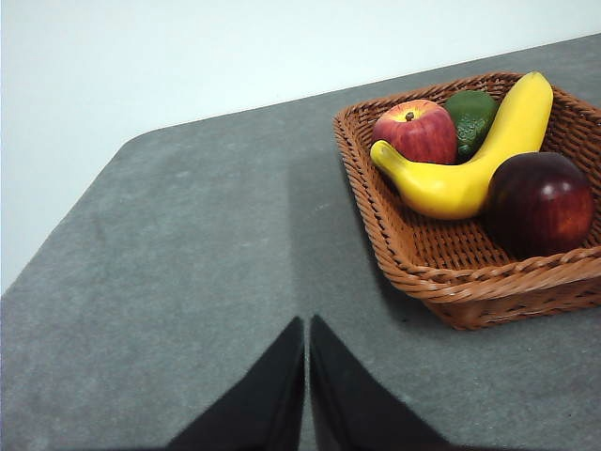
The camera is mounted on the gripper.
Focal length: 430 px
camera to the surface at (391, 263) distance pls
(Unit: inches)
8.8 inches
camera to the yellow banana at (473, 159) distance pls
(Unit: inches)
12.6 inches
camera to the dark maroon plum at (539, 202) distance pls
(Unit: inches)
9.9 inches
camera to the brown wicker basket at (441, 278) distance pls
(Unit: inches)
8.2 inches
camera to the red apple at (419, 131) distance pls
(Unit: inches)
13.0 inches
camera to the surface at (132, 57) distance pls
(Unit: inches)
25.7 inches
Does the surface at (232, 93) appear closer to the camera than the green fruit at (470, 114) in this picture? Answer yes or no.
no
